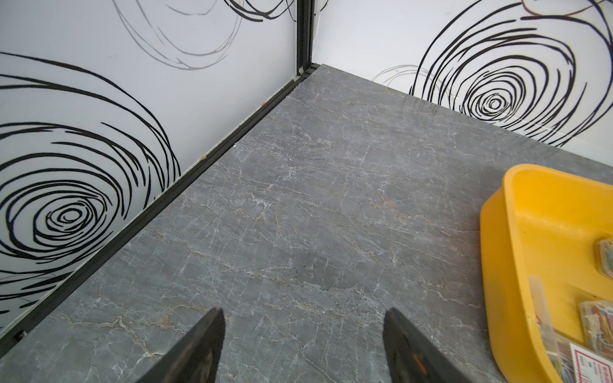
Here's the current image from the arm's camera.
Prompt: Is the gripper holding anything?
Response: No, there is nothing between its fingers.

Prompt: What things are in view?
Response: Yellow bin with small packages, grey marbled surface, white panels with black swirls, dark gripper fingers

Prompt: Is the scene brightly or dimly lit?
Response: The scene is brightly lit.

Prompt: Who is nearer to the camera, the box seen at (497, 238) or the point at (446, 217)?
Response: the box seen at (497, 238)

